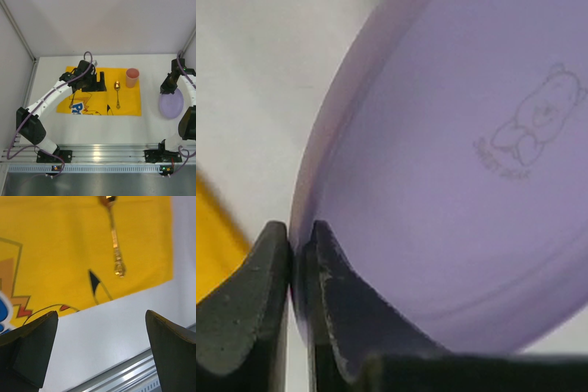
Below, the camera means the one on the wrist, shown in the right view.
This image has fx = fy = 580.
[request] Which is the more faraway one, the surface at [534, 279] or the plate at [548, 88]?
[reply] the surface at [534, 279]
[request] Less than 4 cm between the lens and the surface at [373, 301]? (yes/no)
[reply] no
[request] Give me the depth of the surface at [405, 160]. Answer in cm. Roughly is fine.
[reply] approximately 16 cm
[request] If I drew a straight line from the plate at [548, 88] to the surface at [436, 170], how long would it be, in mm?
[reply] approximately 42 mm
